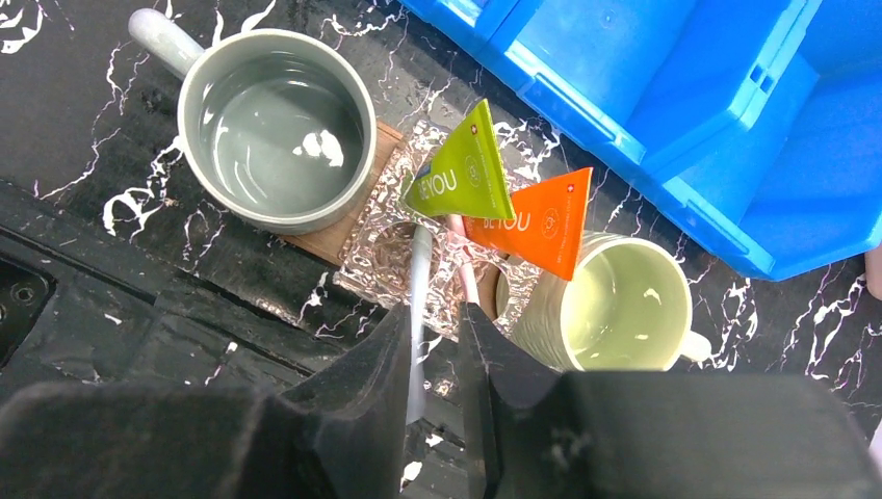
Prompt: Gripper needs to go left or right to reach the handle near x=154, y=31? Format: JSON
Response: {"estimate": "left"}

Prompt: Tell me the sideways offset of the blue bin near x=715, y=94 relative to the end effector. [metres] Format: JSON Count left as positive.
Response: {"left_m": -0.192}

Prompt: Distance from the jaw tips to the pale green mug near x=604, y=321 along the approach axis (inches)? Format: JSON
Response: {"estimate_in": 3.5}

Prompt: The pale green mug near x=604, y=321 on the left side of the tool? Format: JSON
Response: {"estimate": false}

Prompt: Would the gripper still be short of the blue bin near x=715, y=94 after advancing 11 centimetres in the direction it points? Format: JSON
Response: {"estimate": true}

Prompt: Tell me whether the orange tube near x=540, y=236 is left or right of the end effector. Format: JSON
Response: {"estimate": "right"}

